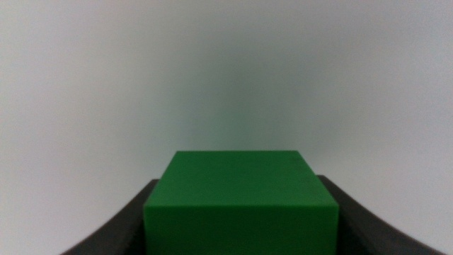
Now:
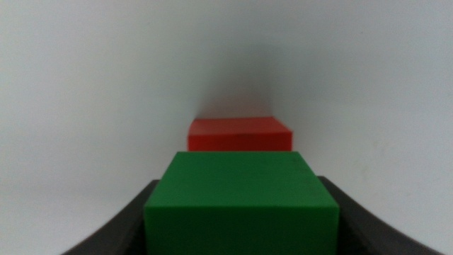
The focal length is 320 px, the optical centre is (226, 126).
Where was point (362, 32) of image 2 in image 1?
hidden
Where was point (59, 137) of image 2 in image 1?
out of view
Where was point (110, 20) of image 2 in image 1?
out of view
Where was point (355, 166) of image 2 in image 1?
out of view
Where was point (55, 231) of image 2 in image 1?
out of view
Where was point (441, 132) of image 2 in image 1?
out of view
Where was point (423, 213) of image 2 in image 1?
out of view
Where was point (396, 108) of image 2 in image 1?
out of view
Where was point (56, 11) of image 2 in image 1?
out of view
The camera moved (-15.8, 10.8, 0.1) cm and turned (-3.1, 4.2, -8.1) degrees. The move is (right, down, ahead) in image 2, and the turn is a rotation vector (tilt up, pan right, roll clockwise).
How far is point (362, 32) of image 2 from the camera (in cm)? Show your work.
In image 1: hidden, so can't triangulate
Depth ≈ 19.1 cm
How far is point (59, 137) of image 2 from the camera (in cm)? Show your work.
In image 1: out of view, so can't triangulate
Depth ≈ 19.2 cm
